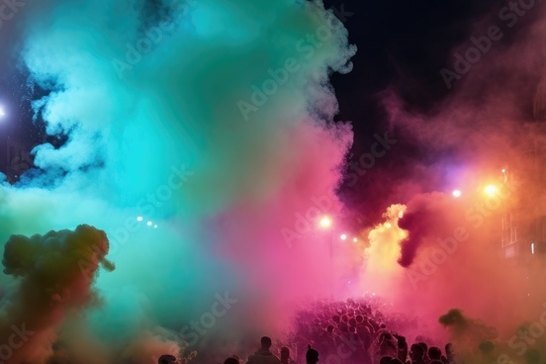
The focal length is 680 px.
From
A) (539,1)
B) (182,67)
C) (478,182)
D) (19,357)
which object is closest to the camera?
(19,357)

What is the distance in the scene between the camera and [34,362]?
889 centimetres

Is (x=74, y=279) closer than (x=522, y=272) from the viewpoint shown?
Yes

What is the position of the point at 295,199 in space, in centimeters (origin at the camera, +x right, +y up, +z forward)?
(68, -55, 2154)

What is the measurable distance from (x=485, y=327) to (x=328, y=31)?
374 inches

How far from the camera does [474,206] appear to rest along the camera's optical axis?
1631 inches

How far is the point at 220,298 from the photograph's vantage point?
1832 centimetres

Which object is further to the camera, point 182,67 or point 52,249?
point 182,67

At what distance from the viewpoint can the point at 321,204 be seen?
22.5 m

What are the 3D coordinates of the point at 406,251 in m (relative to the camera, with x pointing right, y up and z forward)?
(8.78, -4.65, 45.71)

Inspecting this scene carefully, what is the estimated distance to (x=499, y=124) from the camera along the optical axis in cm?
3516

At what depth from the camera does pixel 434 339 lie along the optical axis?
21739mm

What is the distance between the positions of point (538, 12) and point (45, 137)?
76.9ft

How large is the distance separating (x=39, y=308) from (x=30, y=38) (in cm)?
887

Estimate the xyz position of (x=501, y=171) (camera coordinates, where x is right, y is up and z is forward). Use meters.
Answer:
(12.13, 0.52, 37.29)

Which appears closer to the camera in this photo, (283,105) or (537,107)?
(283,105)

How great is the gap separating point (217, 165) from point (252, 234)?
2.73 meters

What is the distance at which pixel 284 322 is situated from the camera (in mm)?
19097

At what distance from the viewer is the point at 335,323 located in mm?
15551

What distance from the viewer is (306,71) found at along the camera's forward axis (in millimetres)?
19081

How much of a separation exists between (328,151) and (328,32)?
4.16 metres

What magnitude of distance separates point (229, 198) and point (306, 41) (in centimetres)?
496

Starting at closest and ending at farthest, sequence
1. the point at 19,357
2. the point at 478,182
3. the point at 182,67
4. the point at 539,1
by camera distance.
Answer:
the point at 19,357, the point at 182,67, the point at 539,1, the point at 478,182
